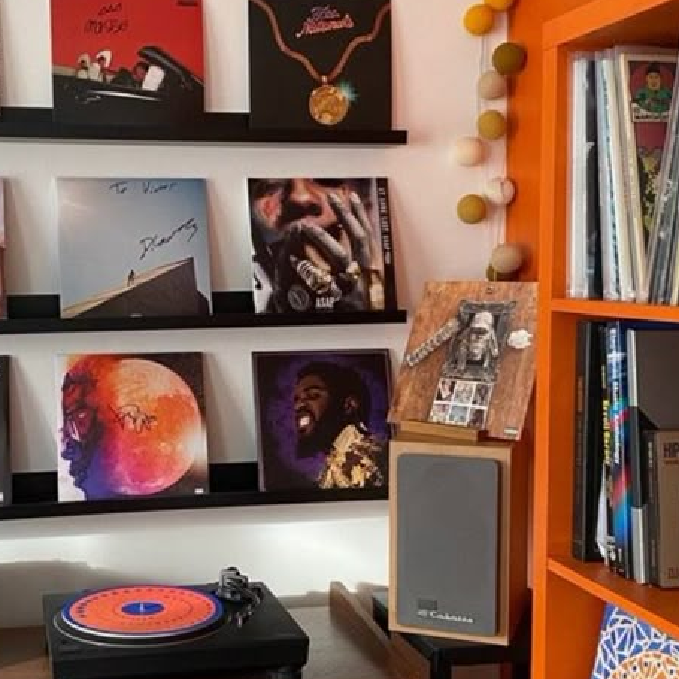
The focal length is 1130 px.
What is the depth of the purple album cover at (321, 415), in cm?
229.3
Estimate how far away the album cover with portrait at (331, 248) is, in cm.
227.5
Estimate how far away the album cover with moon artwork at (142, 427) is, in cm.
221.7
